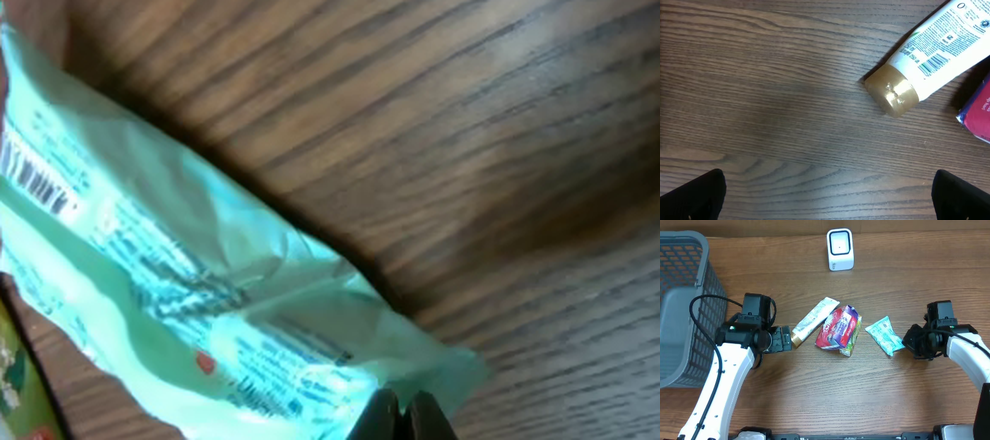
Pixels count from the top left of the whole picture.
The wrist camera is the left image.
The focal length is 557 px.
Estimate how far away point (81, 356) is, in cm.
18.1
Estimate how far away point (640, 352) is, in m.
0.107
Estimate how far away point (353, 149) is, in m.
0.116
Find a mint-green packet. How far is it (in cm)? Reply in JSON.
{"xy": [185, 290], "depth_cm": 10.6}
